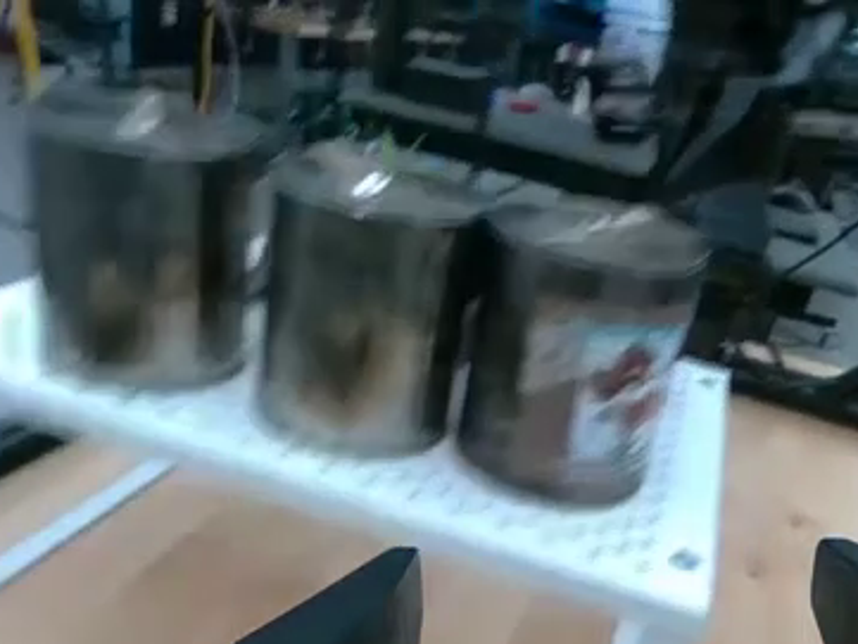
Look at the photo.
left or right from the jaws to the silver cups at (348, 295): left
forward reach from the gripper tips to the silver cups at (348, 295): 6 in
